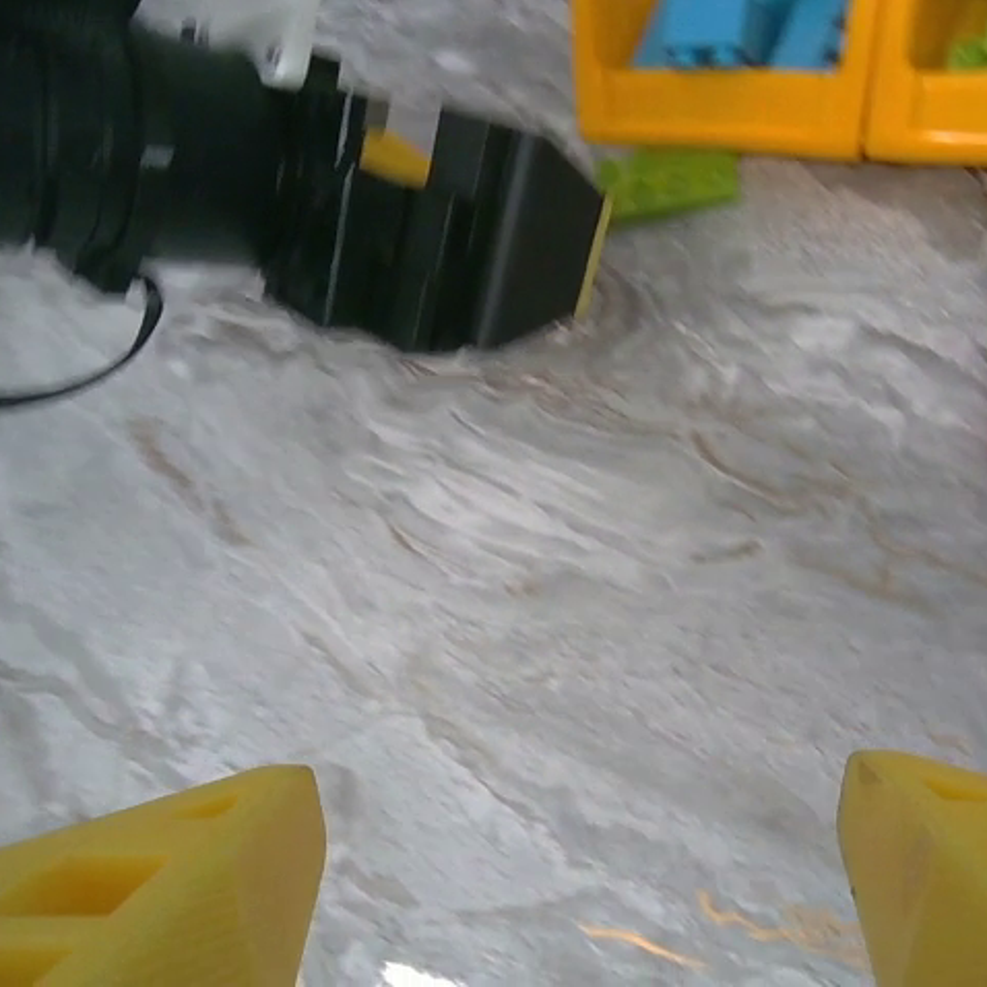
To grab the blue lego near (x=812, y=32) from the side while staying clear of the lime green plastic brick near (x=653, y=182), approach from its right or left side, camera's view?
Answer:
Right
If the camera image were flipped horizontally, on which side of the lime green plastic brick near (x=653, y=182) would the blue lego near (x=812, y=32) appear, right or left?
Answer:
Left
